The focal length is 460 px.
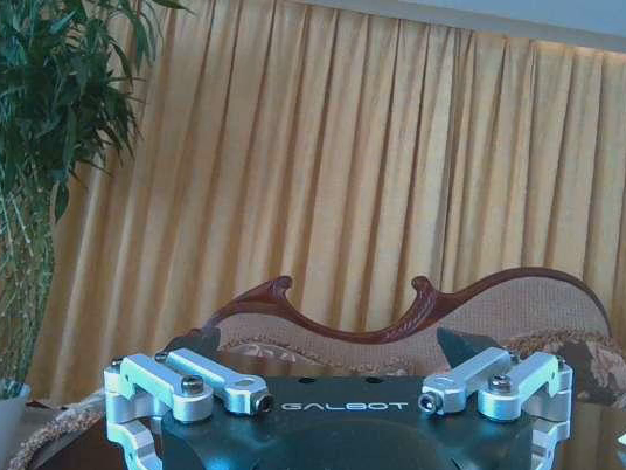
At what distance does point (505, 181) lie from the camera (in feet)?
8.181

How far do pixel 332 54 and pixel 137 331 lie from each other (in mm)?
1785

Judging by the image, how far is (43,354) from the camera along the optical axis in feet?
7.422

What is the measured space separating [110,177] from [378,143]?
142.1cm

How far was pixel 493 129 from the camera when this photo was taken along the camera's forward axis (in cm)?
252.0

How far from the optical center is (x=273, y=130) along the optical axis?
2426mm

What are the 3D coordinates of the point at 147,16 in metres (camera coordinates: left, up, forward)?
(0.883, 1.165, 2.415)

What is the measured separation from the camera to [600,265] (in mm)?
2471

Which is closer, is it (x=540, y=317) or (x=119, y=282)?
(x=540, y=317)

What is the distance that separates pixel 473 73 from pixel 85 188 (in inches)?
85.11

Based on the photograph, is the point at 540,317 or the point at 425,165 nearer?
the point at 540,317

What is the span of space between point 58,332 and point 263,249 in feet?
3.637

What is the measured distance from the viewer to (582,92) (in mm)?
2541

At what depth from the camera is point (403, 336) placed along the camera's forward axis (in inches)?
72.81

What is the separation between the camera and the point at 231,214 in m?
2.396

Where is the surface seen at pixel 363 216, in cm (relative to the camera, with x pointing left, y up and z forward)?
(-26.5, 9.5, 240.7)

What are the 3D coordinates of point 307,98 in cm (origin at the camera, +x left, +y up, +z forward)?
(2.8, 72.7, 244.3)

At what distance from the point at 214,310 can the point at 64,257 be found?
0.806 meters

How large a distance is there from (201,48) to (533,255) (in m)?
2.089

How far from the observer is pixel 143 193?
2.371 m
